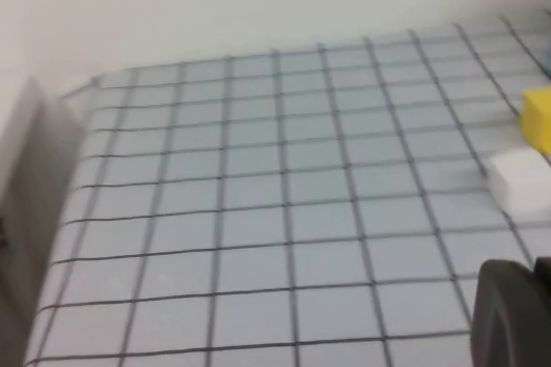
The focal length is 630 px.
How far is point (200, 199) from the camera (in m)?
0.457
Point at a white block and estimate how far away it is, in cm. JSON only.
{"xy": [524, 185], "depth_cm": 40.3}
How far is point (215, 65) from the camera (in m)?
0.637
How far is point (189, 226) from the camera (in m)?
0.433
